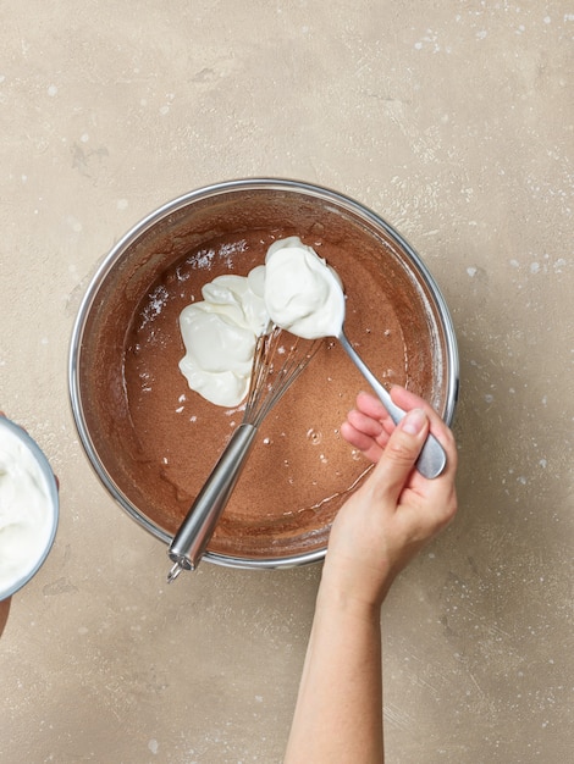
- the whisk handle at (210, 503) longest dimension: 11.0 cm
- width of the bowl rim at (171, 210): 25.1 cm
- the bowl rim at (171, 210) distance from lens: 74.3 cm
- measured depth of the whisk handle at (210, 503): 70.5 cm
- the metal whisk depth (from camera): 72.4 cm
